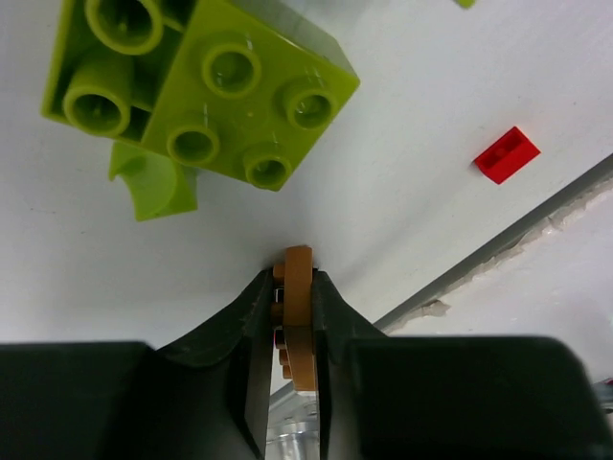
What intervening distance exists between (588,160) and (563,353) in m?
0.135

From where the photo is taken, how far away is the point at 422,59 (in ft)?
0.298

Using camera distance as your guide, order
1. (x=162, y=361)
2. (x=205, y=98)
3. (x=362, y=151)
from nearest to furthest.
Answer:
(x=162, y=361) → (x=205, y=98) → (x=362, y=151)

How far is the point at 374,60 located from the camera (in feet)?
0.289

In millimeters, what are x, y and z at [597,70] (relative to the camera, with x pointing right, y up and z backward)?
(81, 45, -105)

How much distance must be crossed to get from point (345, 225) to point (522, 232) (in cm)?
8.6

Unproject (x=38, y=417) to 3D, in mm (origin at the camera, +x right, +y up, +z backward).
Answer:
(-22, -15, -30)

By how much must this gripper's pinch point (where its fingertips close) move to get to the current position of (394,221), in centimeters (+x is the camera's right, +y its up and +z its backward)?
(3.8, 2.2, 1.0)

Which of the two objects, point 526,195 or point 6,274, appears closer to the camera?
point 6,274

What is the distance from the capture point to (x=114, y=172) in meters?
0.087

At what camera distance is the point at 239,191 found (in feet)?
0.362

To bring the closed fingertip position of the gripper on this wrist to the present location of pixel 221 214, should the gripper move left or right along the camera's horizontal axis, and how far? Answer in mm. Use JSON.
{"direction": "left", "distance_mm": 21}

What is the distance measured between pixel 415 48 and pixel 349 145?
0.097 ft

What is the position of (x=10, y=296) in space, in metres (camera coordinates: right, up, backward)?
(-0.100, -0.022, -0.123)

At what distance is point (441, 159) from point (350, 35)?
0.053 meters

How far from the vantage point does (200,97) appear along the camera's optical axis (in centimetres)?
6.6

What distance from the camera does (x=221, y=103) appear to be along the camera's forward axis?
6.7 centimetres

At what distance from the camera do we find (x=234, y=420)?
0.207 ft

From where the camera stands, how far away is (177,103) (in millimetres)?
66

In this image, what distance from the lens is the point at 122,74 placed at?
61mm

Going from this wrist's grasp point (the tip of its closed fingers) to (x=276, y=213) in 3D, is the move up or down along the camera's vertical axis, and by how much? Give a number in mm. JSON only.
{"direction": "up", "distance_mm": 24}

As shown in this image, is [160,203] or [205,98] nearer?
[205,98]

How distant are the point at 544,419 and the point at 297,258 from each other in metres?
0.108

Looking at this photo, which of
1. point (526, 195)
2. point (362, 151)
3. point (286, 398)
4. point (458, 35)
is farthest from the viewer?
point (286, 398)

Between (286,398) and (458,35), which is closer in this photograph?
(458,35)

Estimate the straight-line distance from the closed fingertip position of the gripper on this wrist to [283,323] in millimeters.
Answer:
30

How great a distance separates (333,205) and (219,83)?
2.66 inches
